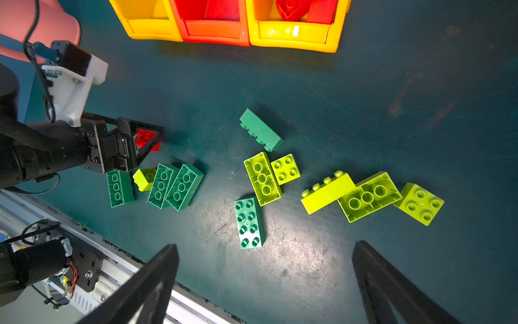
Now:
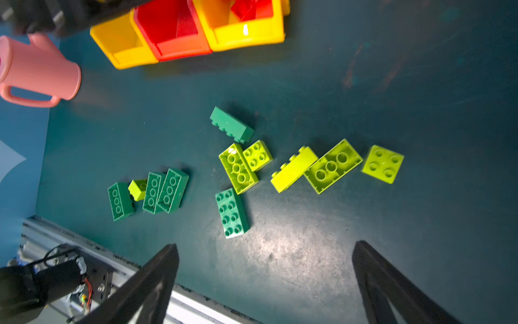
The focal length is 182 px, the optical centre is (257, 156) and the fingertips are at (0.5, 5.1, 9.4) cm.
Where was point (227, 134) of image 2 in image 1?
[257, 140]
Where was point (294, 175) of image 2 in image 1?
[327, 199]
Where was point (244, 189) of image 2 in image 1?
[268, 202]
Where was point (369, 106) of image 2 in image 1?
[413, 141]
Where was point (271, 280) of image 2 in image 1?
[282, 295]
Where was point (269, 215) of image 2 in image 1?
[289, 230]
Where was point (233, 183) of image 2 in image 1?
[256, 193]
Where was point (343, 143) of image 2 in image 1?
[384, 176]
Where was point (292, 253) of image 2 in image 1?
[307, 273]
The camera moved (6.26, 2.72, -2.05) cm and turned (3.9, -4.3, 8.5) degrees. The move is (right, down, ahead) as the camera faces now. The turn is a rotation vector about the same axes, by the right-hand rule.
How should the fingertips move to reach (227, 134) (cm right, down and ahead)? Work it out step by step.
In image 1: (257, 140)
Lens distortion: small
Without the rotation = (257, 140) rotated by (-3.9, 4.3, -8.5) degrees = (269, 152)
Parallax in x = 269 − 227 = 42 px
Pixels from centre = 269 − 257 = 12 px
Depth = (focal length × move right − pixels from centre × move ahead) / parallax = (182 × 6.26 − 12 × (-2.05)) / 42 = (1139.32 − (-24.6)) / 42 = 1163.92 / 42 = 27.7 cm
Right of the camera = (x − centre x) × depth / focal length = (227 − 257) × 27.7 / 182 = -4.6 cm
Down from the camera = (y − centre y) × depth / focal length = (134 − 156) × 27.7 / 182 = -3.3 cm
From the fingertips = (right, down, depth) − fingertips = (-4.6, -3.3, 27.7) − (0.5, 5.1, 9.4) = (-5.1, -8.4, 18.3) cm
If I closed now, would that point be between the fingertips? no
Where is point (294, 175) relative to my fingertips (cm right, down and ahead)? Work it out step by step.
In image 1: (327, 199)
Lens distortion: small
Without the rotation = (327, 199) rotated by (-3.9, 4.3, -8.5) degrees = (351, 201)
Parallax in x = 351 − 294 = 57 px
Pixels from centre = 351 − 257 = 94 px
Depth = (focal length × move right − pixels from centre × move ahead) / parallax = (182 × 6.26 − 94 × (-2.05)) / 57 = (1139.32 − (-192.7)) / 57 = 1332.02 / 57 = 23.4 cm
Right of the camera ≈ 4.7 cm
Down from the camera ≈ 2.2 cm
From the fingertips = (right, down, depth) − fingertips = (4.7, 2.2, 23.4) − (0.5, 5.1, 9.4) = (4.2, -2.9, 14.0) cm
If I closed now, would that point be between the fingertips? no
